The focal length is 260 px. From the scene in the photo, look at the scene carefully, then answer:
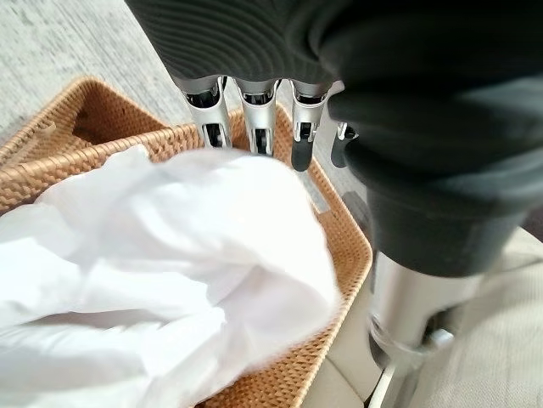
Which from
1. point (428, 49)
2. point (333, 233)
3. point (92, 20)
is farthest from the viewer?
point (92, 20)

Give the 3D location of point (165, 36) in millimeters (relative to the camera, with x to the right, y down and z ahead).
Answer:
(-32, -53, 76)

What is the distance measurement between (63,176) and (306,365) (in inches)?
10.61

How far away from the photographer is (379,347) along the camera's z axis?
0.276ft

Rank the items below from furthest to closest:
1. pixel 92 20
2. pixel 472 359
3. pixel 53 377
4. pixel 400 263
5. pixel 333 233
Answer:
pixel 92 20 → pixel 333 233 → pixel 472 359 → pixel 53 377 → pixel 400 263

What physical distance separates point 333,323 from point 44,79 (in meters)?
0.544

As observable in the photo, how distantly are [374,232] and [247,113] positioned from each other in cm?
10.5

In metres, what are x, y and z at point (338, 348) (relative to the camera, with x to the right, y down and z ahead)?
(0.072, 0.151, 0.306)

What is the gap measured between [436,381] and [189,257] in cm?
31.9

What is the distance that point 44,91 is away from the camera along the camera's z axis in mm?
394

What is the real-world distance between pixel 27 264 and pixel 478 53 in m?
0.169

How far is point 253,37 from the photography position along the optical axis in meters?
0.068

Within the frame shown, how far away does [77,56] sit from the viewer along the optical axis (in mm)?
442

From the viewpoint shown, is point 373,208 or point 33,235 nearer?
point 373,208

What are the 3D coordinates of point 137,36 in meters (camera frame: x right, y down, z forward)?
(-0.281, -0.367, 0.531)

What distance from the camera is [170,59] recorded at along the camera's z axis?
0.286ft

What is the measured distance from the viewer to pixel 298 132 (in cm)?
14.7

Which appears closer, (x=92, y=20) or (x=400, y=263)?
(x=400, y=263)

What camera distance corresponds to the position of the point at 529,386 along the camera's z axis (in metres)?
0.262

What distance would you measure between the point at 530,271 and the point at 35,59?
0.838 m

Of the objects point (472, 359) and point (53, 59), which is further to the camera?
point (53, 59)

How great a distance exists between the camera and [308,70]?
0.077 meters

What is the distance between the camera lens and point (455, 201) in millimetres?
51
